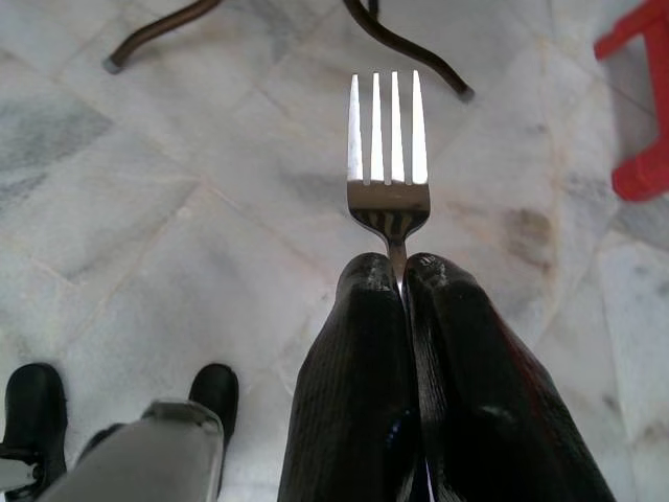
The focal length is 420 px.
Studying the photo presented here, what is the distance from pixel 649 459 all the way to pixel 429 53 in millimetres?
787

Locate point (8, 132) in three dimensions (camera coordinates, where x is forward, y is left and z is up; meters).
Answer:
(0.684, 0.532, 0.185)

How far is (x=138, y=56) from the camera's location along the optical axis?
0.74m

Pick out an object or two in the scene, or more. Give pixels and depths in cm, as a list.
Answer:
- fork (389,197): 11.6 cm

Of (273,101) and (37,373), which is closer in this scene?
(37,373)

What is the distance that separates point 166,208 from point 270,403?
34.6 centimetres

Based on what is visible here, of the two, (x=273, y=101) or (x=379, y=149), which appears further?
(x=273, y=101)

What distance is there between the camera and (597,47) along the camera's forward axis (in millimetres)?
859

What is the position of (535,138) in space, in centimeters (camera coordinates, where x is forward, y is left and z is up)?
(80.7, -38.5, 20.6)

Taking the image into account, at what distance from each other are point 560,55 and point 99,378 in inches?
40.19

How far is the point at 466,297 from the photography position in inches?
2.77

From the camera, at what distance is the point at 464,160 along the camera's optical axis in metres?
0.77

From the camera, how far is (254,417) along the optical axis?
24.43 inches

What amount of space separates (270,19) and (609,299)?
2.614ft

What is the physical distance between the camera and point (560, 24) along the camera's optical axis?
870 mm

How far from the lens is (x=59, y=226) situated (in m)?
0.66

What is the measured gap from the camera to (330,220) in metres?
0.70

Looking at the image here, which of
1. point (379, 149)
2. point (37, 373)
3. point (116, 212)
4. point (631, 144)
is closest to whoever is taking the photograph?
point (379, 149)
